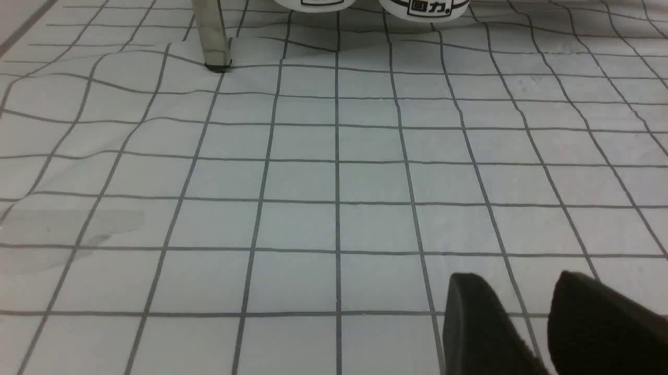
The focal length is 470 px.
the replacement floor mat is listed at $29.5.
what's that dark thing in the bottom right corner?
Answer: it looks like the black fingers of the robot's gripper.
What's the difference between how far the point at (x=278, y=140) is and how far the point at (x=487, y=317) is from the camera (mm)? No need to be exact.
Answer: 236
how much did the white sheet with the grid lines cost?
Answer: i can't tell what it cost from a photo.
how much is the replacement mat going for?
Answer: $29.5
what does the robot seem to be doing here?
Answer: it's hard to say for sure, but the gripper seems to be moving over an empty stretch of white surface with nothing in its grasp.
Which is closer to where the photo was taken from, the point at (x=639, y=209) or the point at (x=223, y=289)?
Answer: point at (x=223, y=289)
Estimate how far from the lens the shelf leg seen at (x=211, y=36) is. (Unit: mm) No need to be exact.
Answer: 368
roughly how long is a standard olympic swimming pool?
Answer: 50 meters
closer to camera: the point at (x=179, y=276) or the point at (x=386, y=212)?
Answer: point at (x=179, y=276)
